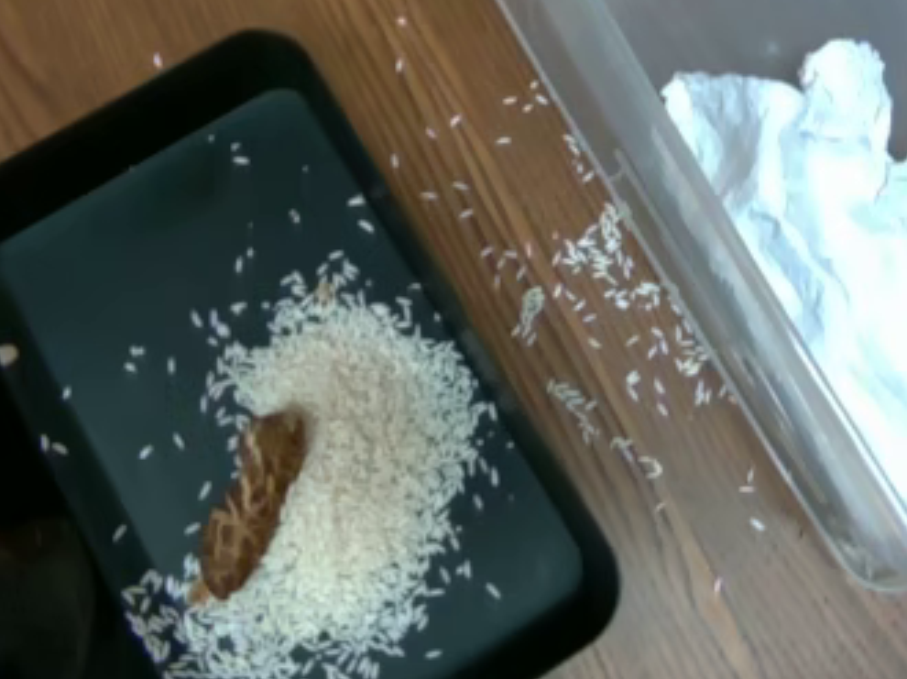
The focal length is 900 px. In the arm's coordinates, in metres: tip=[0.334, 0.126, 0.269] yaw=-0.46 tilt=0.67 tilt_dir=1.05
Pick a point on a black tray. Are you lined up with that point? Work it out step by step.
Black tray: at (61, 262)
Going straight down, the gripper lands at: (483, 476)
Offset right in the picture ≈ -0.180 m
Offset up in the picture ≈ 0.087 m
Picture right, in the arm's axes = (cos(yaw), sin(yaw)) = (cos(-0.46), sin(-0.46)) = (0.896, -0.444)
Picture up, in the arm's axes = (-sin(yaw), cos(yaw)) = (0.444, 0.896)
Move = offset right * picture right + offset up * picture up = -0.180 * (0.896, -0.444) + 0.087 * (0.444, 0.896) = (-0.123, 0.158) m
Target = tip + move = (0.334, 0.126) + (-0.123, 0.158) = (0.211, 0.284) m
Length of the move = sqrt((-0.123)^2 + 0.158^2) = 0.200 m
Lined up (within 0.02 m)? 0.200 >= 0.02, so no
